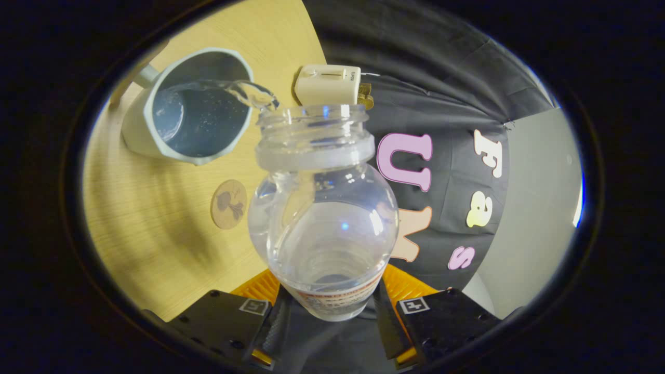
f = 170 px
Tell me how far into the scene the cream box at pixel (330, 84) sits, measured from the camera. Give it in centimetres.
32.7 cm.
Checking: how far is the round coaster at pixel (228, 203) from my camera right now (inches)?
9.5 in.
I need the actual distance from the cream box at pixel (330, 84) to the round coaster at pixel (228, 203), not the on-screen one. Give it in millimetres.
368 mm.
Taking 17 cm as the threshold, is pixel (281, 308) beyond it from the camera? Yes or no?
No.
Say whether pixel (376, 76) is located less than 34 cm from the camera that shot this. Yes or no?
No.
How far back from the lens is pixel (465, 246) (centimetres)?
84.1 cm.
